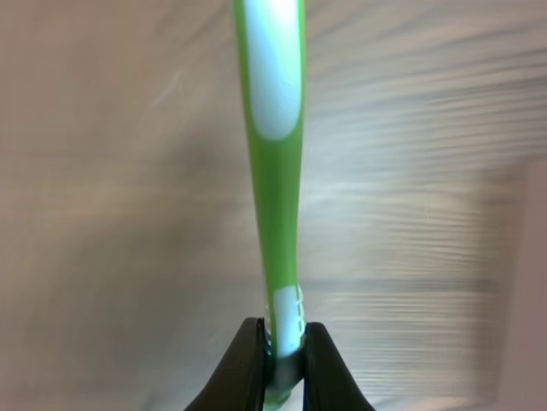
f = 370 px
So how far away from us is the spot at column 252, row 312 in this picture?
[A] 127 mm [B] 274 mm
B
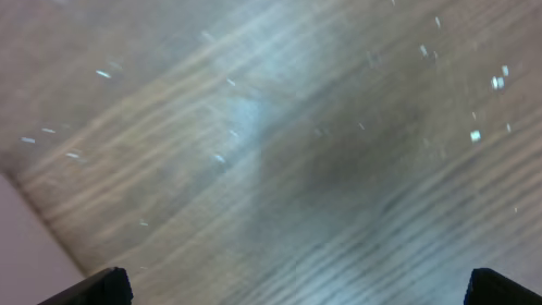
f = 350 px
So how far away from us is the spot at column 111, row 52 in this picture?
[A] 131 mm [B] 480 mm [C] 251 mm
C
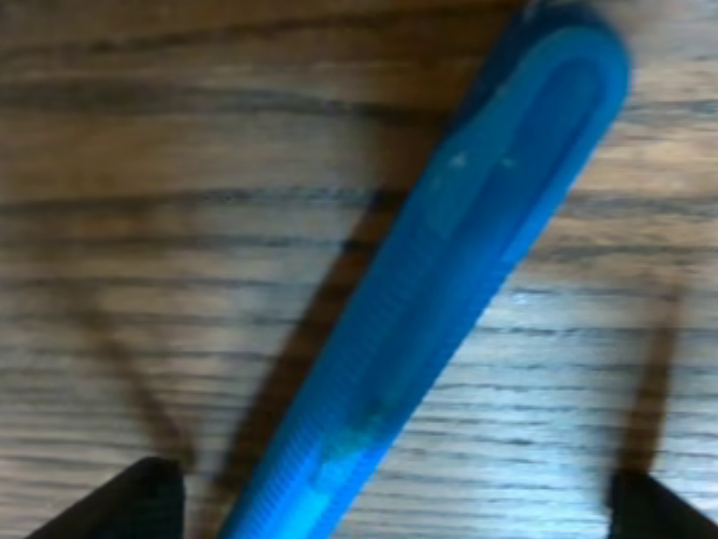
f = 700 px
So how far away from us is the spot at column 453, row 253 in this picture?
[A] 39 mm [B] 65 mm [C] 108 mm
B
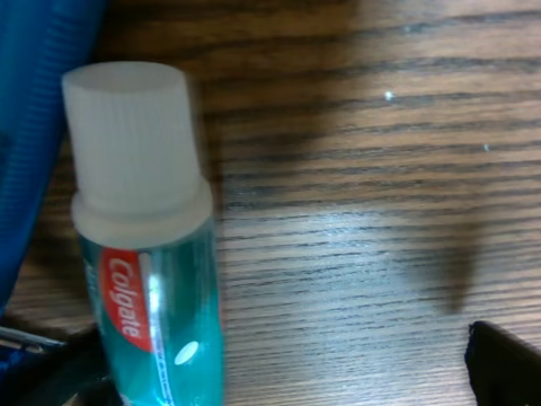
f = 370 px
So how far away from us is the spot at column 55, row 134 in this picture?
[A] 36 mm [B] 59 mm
B
